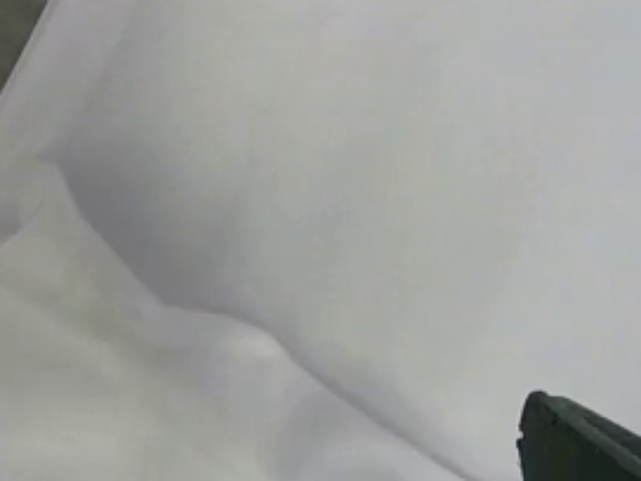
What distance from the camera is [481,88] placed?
0.264 metres

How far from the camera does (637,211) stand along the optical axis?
0.900 feet

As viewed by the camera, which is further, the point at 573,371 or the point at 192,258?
the point at 573,371

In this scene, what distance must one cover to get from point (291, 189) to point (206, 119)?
29mm

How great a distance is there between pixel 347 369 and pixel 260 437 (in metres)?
0.030

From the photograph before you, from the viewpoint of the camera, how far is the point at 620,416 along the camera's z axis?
0.895ft

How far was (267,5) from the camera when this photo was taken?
251 mm

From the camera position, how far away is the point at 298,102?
25.3cm

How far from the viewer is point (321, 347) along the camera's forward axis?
9.97 inches

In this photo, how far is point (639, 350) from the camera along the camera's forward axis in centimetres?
27.4

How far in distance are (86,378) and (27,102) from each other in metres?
0.073

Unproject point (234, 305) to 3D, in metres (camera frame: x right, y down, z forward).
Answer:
(-0.023, 0.018, 0.248)

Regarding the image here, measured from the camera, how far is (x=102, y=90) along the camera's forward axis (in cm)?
24.1

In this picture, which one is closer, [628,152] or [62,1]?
[62,1]

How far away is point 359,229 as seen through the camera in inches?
10.09

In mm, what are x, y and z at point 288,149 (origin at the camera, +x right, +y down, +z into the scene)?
(-9, -24, 252)

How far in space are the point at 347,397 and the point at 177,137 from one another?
0.084 meters

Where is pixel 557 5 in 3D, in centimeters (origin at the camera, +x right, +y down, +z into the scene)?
(6.6, -6.6, 26.9)

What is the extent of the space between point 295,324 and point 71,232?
64 millimetres

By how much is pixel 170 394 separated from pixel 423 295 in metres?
0.075
